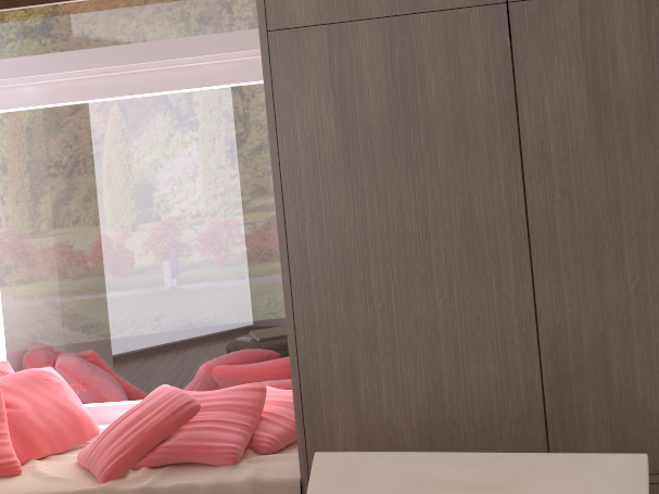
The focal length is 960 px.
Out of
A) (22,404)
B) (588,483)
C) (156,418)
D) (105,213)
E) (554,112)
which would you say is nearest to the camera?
(588,483)

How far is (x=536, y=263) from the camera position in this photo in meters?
2.61

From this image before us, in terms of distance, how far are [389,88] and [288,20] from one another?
1.15ft

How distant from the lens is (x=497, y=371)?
2.65 m

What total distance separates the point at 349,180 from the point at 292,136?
8.1 inches

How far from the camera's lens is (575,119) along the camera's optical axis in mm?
2574

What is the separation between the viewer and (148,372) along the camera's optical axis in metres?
3.62

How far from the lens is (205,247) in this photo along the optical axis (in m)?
3.55

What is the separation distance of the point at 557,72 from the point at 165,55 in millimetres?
1509

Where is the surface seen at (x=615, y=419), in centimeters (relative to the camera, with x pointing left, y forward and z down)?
(-78, 259, 47)

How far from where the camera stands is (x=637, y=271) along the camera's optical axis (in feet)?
8.40

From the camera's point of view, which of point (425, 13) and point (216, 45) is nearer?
point (425, 13)

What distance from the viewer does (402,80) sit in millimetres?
2661

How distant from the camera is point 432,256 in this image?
2.67m

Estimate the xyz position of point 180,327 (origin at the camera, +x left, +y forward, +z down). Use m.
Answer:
(0.54, 3.58, 0.29)

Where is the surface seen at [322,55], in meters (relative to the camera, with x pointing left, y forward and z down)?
(0.02, 2.70, -0.54)

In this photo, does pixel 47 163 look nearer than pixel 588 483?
No

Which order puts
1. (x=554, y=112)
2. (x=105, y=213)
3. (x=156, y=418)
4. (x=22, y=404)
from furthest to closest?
(x=105, y=213), (x=22, y=404), (x=156, y=418), (x=554, y=112)

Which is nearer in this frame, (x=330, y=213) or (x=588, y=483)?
(x=588, y=483)

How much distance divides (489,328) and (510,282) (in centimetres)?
14

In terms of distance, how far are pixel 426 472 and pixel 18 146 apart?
2.34m

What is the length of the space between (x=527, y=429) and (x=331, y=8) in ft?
4.24

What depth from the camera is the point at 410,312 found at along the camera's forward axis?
2.69m
